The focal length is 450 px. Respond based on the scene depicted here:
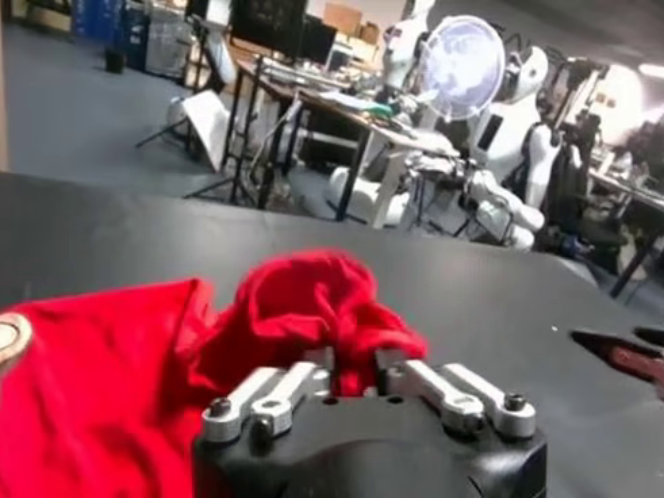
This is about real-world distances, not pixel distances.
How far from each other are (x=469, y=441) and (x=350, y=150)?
13.270 feet

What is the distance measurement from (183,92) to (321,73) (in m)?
2.261

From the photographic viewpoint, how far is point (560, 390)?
45.8cm

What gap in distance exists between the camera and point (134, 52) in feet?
18.853

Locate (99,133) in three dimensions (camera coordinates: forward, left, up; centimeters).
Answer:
(312.3, 163.6, 81.2)

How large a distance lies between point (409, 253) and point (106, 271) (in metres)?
0.412

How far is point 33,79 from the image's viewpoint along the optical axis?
3802 millimetres

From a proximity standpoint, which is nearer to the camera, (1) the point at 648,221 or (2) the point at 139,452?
(2) the point at 139,452

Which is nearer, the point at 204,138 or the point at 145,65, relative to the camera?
the point at 204,138

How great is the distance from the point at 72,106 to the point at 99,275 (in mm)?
3772

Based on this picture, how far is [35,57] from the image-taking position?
4482 mm

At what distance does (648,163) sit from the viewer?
318.2 centimetres

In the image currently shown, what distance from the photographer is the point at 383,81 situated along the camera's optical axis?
2901 mm

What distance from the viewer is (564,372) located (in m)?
0.492

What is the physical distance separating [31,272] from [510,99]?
6.550ft

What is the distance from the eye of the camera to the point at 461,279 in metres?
0.635

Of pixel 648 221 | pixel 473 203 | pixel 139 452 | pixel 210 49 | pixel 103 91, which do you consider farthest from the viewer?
pixel 103 91

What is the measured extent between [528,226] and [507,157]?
1.091 ft

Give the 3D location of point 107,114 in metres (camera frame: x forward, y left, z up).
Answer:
(3.556, 1.798, 1.076)

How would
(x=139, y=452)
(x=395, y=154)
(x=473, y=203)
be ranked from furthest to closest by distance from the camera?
(x=473, y=203), (x=395, y=154), (x=139, y=452)

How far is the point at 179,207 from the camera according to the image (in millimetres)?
568

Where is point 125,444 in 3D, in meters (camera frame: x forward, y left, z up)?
(0.256, 0.120, -0.113)

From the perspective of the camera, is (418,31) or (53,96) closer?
(418,31)
